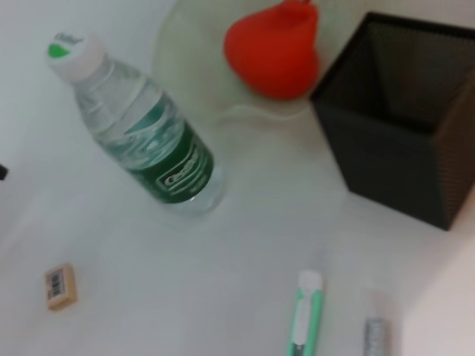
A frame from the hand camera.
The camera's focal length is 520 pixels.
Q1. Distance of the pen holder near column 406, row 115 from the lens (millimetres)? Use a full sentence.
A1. The pen holder near column 406, row 115 sits 371 mm from the camera.

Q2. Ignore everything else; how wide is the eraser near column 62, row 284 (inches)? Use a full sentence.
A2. The eraser near column 62, row 284 is approximately 0.9 in in width.

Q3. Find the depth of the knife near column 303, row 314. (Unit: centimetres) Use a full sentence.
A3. The knife near column 303, row 314 is at a depth of 32.9 cm.

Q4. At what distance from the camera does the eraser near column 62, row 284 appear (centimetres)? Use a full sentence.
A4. The eraser near column 62, row 284 lies at roughly 41.6 cm from the camera.

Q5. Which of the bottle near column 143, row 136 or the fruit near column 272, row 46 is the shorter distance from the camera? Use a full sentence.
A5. Comparing the bottle near column 143, row 136 with the fruit near column 272, row 46, the nearer to the camera is the bottle.

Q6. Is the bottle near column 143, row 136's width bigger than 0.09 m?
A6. No.

